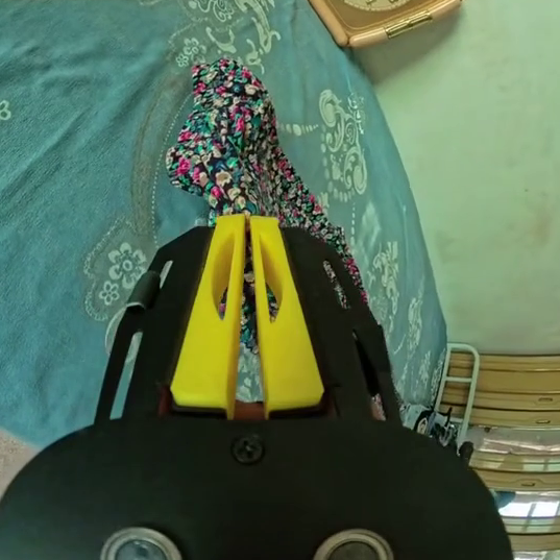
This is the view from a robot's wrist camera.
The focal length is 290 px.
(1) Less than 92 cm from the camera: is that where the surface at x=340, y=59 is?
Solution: yes
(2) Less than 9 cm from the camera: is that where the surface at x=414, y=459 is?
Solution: yes
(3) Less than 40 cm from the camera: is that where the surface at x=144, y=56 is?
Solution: yes
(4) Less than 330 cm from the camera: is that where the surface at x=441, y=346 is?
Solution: yes
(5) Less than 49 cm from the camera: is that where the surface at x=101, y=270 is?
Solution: yes
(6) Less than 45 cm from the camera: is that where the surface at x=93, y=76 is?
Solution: yes
